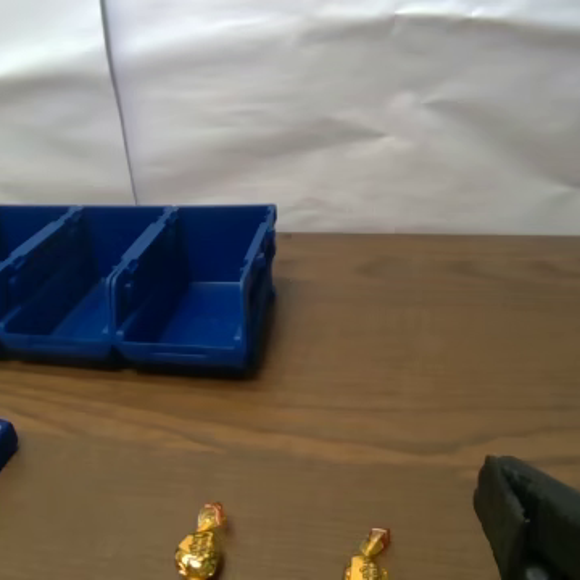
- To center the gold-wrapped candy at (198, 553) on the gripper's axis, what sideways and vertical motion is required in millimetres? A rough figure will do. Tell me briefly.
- Jog 21mm left and 161mm down.
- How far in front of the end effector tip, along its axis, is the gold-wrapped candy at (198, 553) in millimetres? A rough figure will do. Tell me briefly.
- Around 94mm to go.
